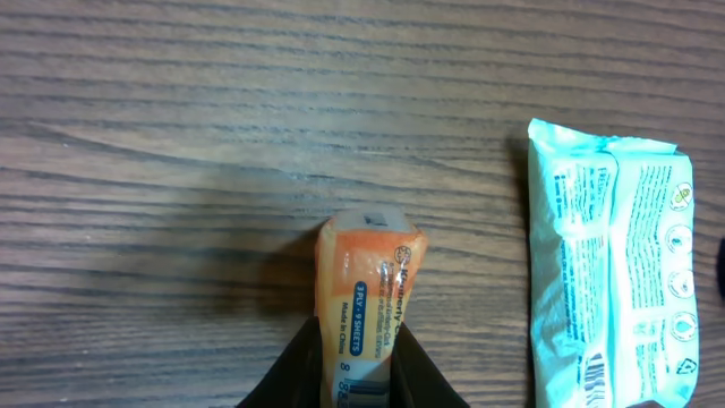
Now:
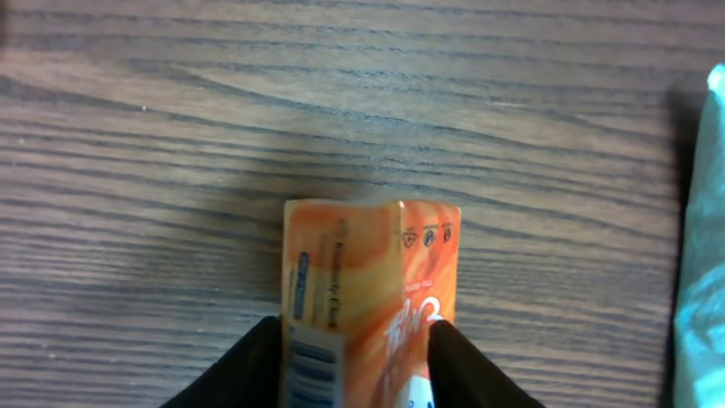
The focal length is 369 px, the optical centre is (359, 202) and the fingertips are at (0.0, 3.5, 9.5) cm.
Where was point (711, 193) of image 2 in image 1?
[541, 221]
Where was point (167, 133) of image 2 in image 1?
[26, 191]
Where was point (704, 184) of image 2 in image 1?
[536, 214]
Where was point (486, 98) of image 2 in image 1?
[354, 147]
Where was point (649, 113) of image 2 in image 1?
[494, 156]
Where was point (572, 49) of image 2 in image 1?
[426, 104]
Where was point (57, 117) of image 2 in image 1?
out of view
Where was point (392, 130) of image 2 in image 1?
[266, 180]
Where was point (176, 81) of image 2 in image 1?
[37, 138]
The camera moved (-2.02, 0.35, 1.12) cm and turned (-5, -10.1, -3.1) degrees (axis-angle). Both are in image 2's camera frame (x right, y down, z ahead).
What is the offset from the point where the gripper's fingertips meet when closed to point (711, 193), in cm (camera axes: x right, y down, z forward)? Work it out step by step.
Match in image 1: (541, 221)
Lens distortion: small
Without the rotation = (541, 221) rotated by (5, 10.1, 3.1) degrees = (629, 202)
Shift in x = 629 - 711 = -82 px
Pixels from centre = 629 - 359 = 270 px
Depth = (focal length * move right - pixels from centre * move ahead) / shift = (369 * (-2.02) - 270 * 1.12) / (-82) = (-745.38 - 302.4) / (-82) = -1047.78 / (-82) = 12.8 cm
Right of the camera ≈ 12.4 cm
Down from the camera ≈ -0.3 cm
Offset = (right, down, depth) - fingertips = (12.4, -0.3, 12.8) - (0.0, 3.5, 9.5) = (12.4, -3.8, 3.3) cm
Between the fingers? no
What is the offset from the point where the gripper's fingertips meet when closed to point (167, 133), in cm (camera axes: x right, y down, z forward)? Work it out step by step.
Match in image 1: (26, 191)
Lens distortion: small
Without the rotation = (26, 191) rotated by (5, 10.1, 3.1) degrees = (128, 148)
Shift in x = 128 - 167 = -39 px
Pixels from centre = 128 - 359 = -231 px
Depth = (focal length * move right - pixels from centre * move ahead) / shift = (369 * (-2.02) - (-231) * 1.12) / (-39) = (-745.38 - (-258.72)) / (-39) = -486.66 / (-39) = 12.5 cm
Right of the camera = (x - centre x) * depth / focal length = (167 - 359) * 12.5 / 369 = -6.5 cm
Down from the camera = (y - centre y) * depth / focal length = (133 - 202) * 12.5 / 369 = -2.3 cm
Offset = (right, down, depth) - fingertips = (-6.5, -2.3, 12.5) - (0.0, 3.5, 9.5) = (-6.5, -5.8, 3.0) cm
Between the fingers? no
